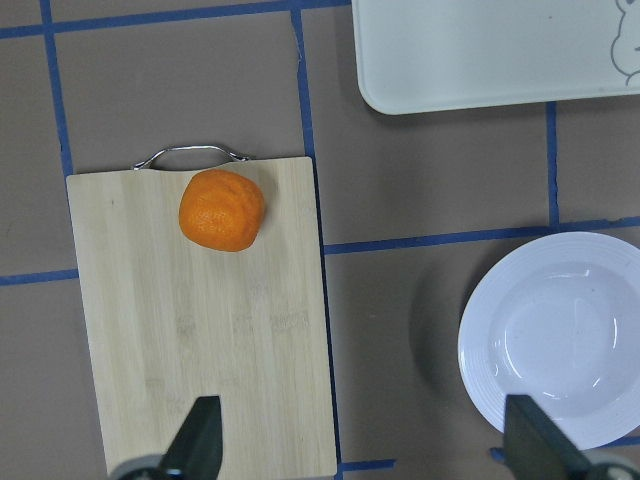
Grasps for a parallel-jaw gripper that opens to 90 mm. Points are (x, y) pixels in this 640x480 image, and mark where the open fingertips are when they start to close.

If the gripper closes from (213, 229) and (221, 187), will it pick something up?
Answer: No

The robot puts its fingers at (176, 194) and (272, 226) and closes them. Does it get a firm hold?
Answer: Yes

